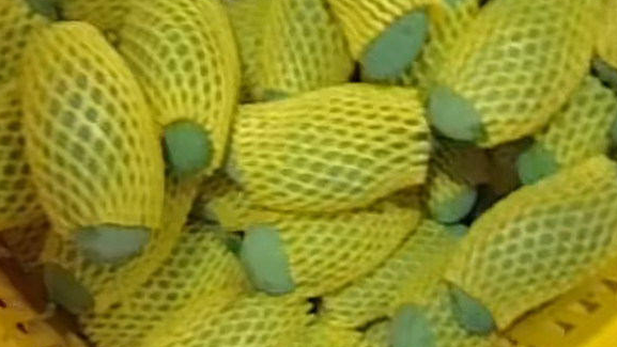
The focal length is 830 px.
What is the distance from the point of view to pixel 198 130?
0.480 m

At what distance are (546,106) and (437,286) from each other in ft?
0.433

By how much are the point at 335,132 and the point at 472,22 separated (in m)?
0.114

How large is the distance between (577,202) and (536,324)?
0.267 ft

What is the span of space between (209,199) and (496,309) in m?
0.205

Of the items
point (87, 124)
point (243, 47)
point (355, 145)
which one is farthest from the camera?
point (243, 47)

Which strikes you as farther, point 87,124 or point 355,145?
point 355,145

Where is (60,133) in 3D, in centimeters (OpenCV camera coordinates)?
(-12.7, -2.0, 43.8)

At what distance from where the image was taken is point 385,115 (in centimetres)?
49.1

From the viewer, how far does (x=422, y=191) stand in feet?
1.938

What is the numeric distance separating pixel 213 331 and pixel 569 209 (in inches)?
9.08

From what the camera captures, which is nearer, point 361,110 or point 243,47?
point 361,110

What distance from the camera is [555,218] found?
47.7 cm

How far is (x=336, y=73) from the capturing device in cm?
54.8

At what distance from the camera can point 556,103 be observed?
48.4cm

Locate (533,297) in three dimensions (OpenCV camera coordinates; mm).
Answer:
(133, 73, 482)

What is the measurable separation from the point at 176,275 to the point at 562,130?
264mm

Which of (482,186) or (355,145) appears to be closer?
(355,145)

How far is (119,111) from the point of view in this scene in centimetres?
45.1

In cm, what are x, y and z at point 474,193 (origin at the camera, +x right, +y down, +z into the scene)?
(12.1, 1.5, 59.9)

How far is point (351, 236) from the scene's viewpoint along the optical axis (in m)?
0.533

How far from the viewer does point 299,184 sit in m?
0.499

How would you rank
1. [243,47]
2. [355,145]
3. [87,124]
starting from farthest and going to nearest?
[243,47], [355,145], [87,124]
